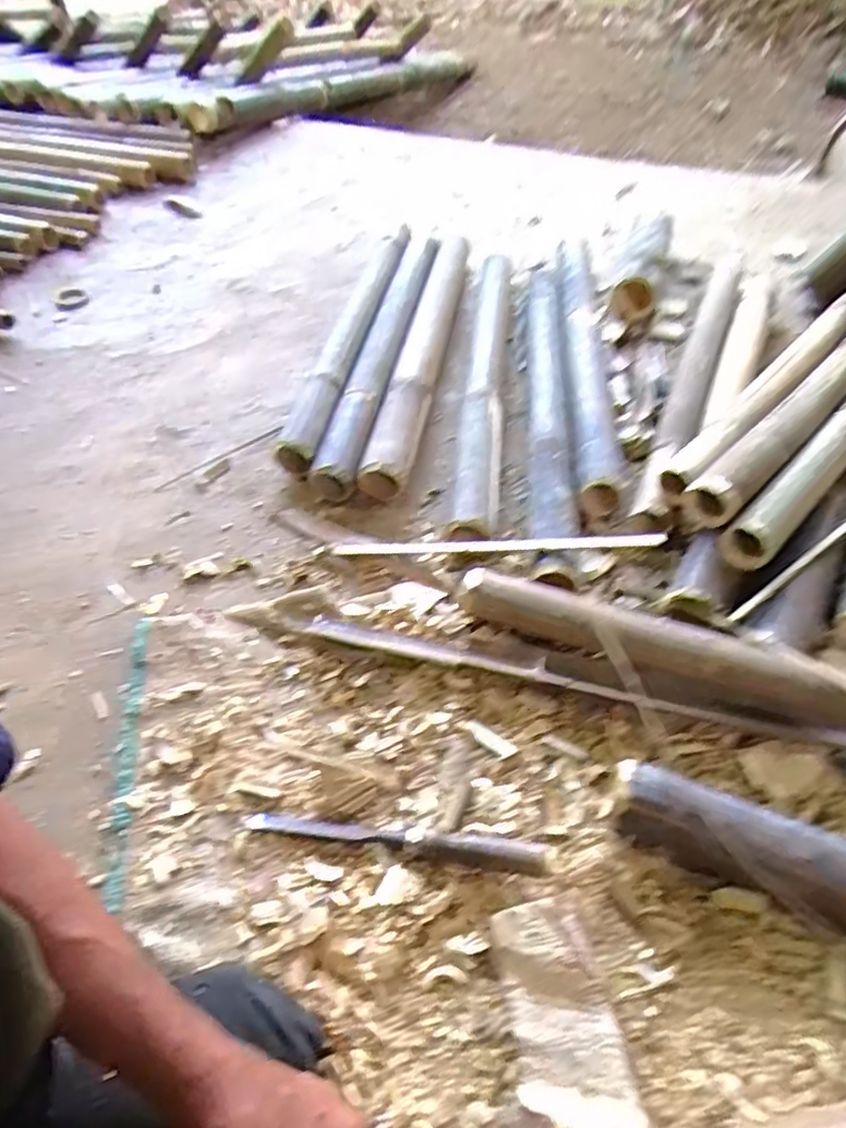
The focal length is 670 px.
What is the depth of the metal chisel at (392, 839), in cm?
54.2
